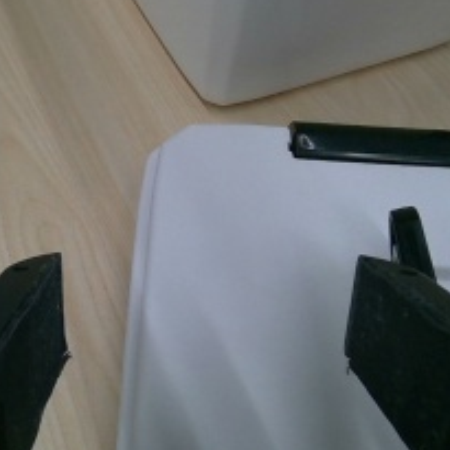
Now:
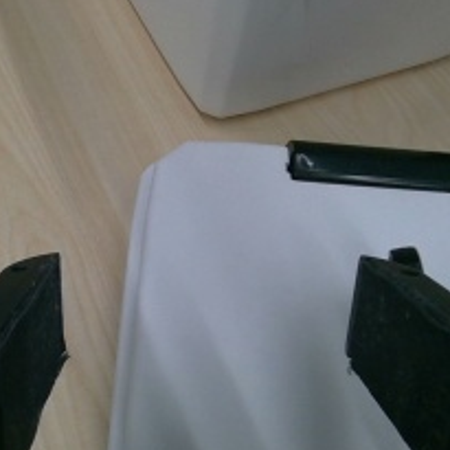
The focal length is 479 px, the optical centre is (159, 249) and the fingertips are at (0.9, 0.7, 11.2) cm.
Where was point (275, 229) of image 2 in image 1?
[278, 207]
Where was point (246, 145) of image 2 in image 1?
[249, 127]
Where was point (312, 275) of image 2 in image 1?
[314, 259]
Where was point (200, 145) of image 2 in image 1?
[203, 128]
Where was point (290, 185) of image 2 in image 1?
[292, 164]
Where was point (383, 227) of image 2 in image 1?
[385, 202]
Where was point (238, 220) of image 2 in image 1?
[241, 198]
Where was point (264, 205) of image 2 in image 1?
[266, 186]
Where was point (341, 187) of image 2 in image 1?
[343, 165]
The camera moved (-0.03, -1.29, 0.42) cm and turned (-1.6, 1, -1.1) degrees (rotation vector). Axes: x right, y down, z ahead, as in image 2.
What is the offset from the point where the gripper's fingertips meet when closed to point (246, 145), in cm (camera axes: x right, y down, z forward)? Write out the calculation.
In image 1: (249, 127)
Lens distortion: small
Without the rotation = (249, 127) rotated by (1.6, -1, 1.1) degrees = (243, 115)
Shift in y = 115 - 145 = -30 px
Pixels from centre = 115 - 249 = -134 px
Depth = (focal length * move down - pixels from centre * move ahead) / shift = (479 * (-1.29) - (-134) * 0.42) / (-30) = (-617.91 - (-56.28)) / (-30) = -561.63 / (-30) = 18.7 cm
Right of the camera = (x - centre x) * depth / focal length = (246 - 159) * 18.7 / 479 = 3.4 cm
Down from the camera = (y - centre y) * depth / focal length = (145 - 249) * 18.7 / 479 = -4.1 cm
From the fingertips = (right, down, depth) - fingertips = (3.4, -4.1, 18.7) - (0.9, 0.7, 11.2) = (2.5, -4.8, 7.5) cm
Would the fingertips close on that exact spot? no
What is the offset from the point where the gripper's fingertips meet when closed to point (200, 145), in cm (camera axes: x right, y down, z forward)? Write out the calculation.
In image 1: (203, 128)
Lens distortion: small
Without the rotation = (203, 128) rotated by (1.6, -1, 1.1) degrees = (197, 115)
Shift in y = 115 - 145 = -30 px
Pixels from centre = 115 - 249 = -134 px
Depth = (focal length * move down - pixels from centre * move ahead) / shift = (479 * (-1.29) - (-134) * 0.42) / (-30) = (-617.91 - (-56.28)) / (-30) = -561.63 / (-30) = 18.7 cm
Right of the camera = (x - centre x) * depth / focal length = (200 - 159) * 18.7 / 479 = 1.6 cm
Down from the camera = (y - centre y) * depth / focal length = (145 - 249) * 18.7 / 479 = -4.1 cm
From the fingertips = (right, down, depth) - fingertips = (1.6, -4.1, 18.7) - (0.9, 0.7, 11.2) = (0.7, -4.8, 7.5) cm
Would the fingertips close on that exact spot? no
